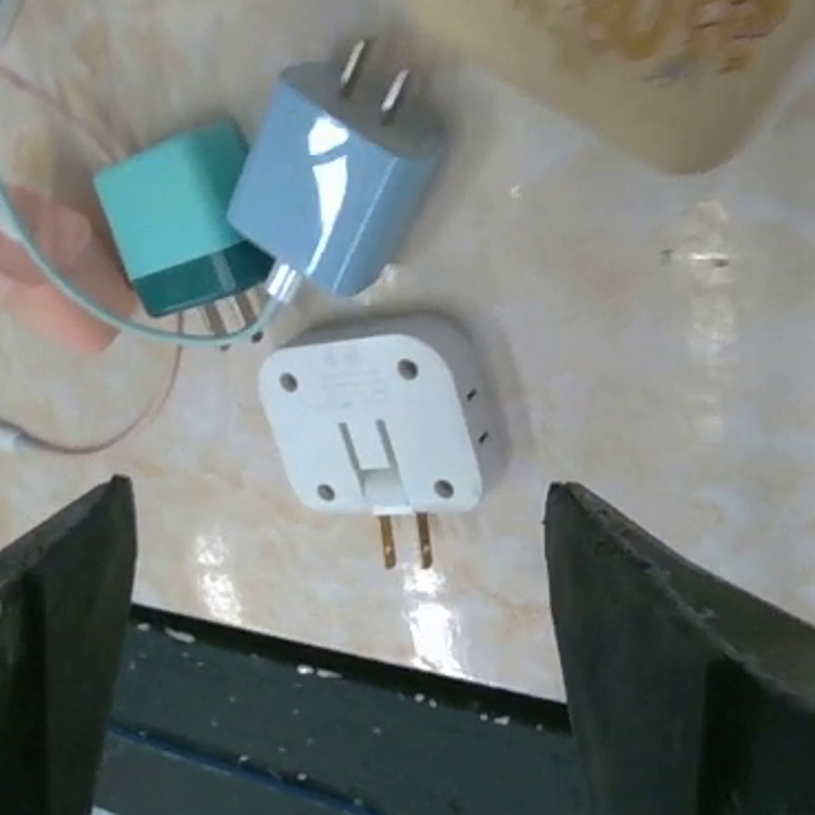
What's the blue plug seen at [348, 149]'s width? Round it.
around 4 centimeters
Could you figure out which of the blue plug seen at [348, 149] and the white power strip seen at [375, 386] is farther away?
the white power strip
